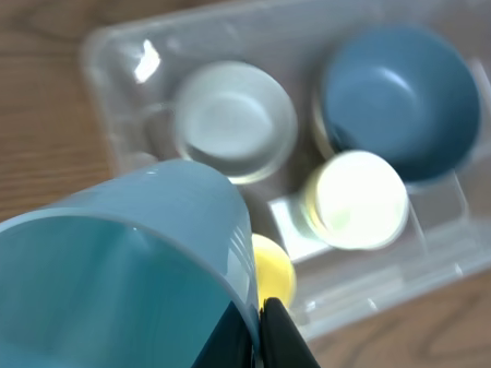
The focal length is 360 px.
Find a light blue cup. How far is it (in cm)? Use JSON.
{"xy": [94, 287], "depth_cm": 14.1}
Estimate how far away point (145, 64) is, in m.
0.390
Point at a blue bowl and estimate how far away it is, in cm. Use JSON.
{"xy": [399, 91], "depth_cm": 41.1}
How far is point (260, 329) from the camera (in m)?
0.080
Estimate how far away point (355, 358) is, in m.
0.392
